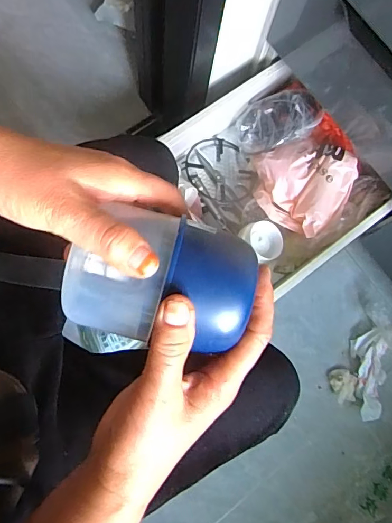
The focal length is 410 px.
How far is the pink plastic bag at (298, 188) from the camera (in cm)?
85.9
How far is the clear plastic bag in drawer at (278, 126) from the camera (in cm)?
87.9
